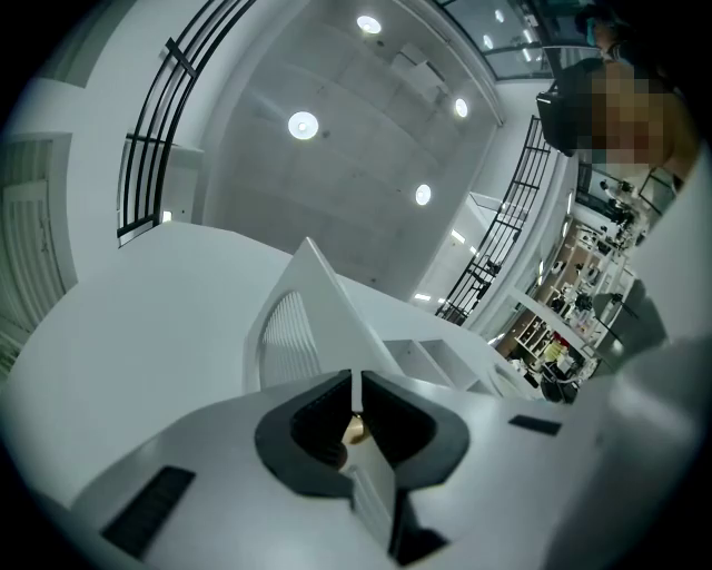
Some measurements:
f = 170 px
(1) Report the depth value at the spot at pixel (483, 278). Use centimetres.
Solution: ~413.0 centimetres.
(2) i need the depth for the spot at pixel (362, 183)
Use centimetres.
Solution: ~428.0 centimetres.
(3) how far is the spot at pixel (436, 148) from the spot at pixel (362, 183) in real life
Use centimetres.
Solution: ~289.1 centimetres.
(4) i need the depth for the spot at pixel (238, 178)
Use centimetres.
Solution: ~314.4 centimetres.
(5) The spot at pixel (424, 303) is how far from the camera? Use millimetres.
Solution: ~6648 millimetres.
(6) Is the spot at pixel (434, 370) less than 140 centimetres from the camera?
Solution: Yes.
